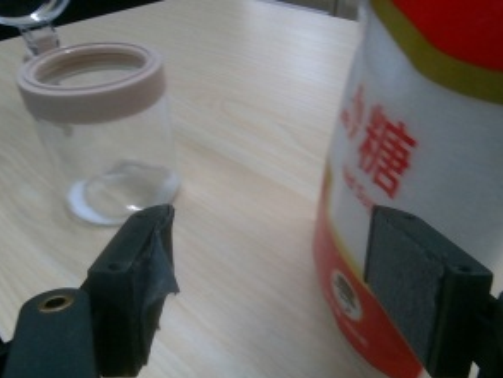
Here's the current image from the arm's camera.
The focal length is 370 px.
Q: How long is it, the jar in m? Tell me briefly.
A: It comes to about 0.115m.
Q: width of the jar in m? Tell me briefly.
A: Approximately 0.071m.
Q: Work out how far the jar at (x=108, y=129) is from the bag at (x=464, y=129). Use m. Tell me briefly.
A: Roughly 0.165m in a straight line.
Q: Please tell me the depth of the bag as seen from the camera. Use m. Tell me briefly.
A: Roughly 0.093m.
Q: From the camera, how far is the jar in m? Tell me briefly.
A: The depth is 0.199m.
